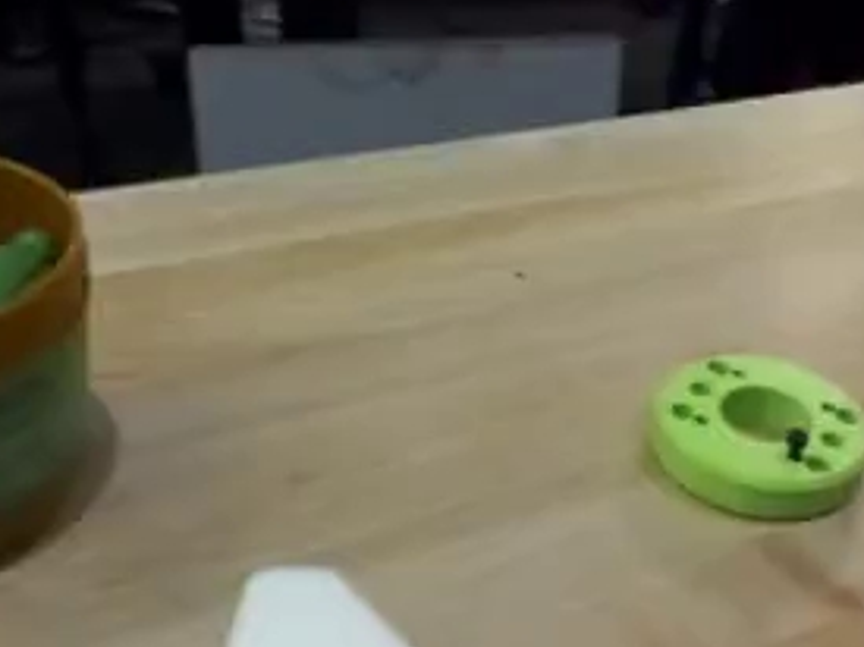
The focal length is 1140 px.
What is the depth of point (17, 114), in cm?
261.9
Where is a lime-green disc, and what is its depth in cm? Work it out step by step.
Pixel: (758, 431)
Edge pixels: (652, 402), (861, 471)
Span in the image = √((861 − 652)² + (471 − 402)²) = 220 px
Actual span ≈ 8.6 cm
Distance from the camera = focal length × actual span ÷ span in the image = 1140 × 8.6 ÷ 220 = 44.6 cm
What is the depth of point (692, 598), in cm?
40.8
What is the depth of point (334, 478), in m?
0.439
